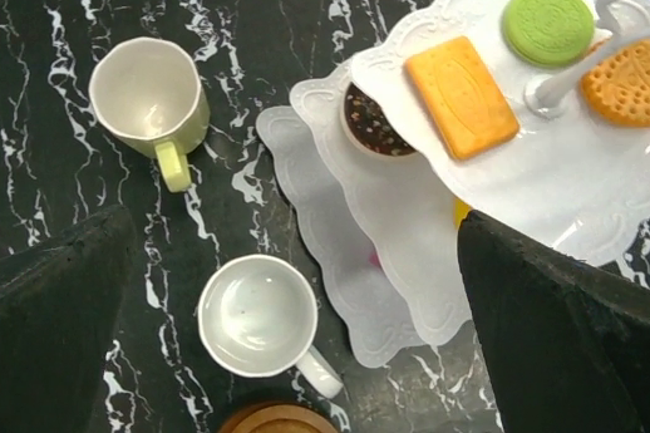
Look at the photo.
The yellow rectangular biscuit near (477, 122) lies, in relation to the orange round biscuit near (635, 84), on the left side of it in the image.
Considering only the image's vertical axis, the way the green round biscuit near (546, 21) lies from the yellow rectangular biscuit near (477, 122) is up.
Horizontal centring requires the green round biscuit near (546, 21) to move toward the left.
